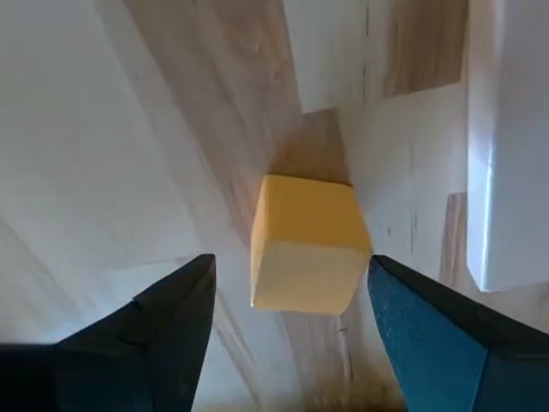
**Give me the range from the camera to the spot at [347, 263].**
~10.3 cm

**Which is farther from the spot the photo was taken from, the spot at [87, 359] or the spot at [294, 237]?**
the spot at [294, 237]

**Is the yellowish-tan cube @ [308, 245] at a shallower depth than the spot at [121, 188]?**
yes

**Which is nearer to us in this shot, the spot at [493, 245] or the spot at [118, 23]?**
the spot at [118, 23]

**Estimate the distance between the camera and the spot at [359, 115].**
~11.1 cm

